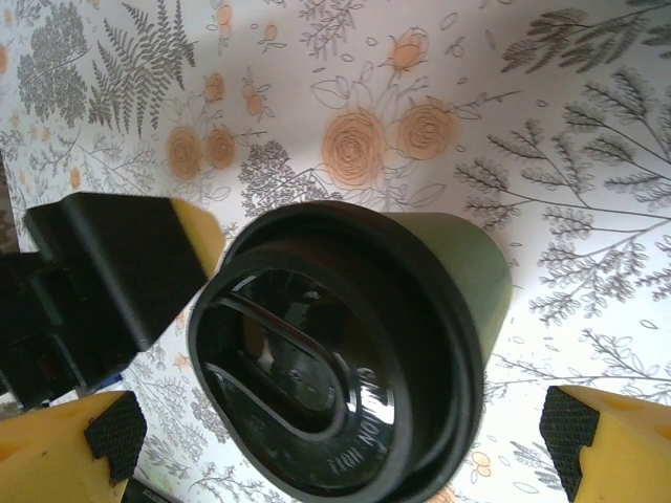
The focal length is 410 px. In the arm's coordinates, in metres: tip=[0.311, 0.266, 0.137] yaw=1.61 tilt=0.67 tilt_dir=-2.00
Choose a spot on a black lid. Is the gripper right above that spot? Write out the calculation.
Black lid: at (336, 368)
Where the gripper would land: (350, 402)
Gap right in the image: about -0.004 m
Gap up in the image: about 0.008 m
Image right, in the arm's axes = (cos(yaw), sin(yaw)) = (cos(1.61), sin(1.61)) = (-0.039, 0.999)
Image up, in the arm's axes = (-sin(yaw), cos(yaw)) = (-0.999, -0.039)
Move = gap right * image right + gap up * image up = -0.004 * (-0.039, 0.999) + 0.008 * (-0.999, -0.039) = (-0.008, -0.004) m
New position = tip + move = (0.311, 0.266) + (-0.008, -0.004) = (0.303, 0.262) m
Length of the move = sqrt((-0.008)^2 + (-0.004)^2) = 0.009 m
Lined up (within 0.02 m)? 0.009 < 0.02, so yes
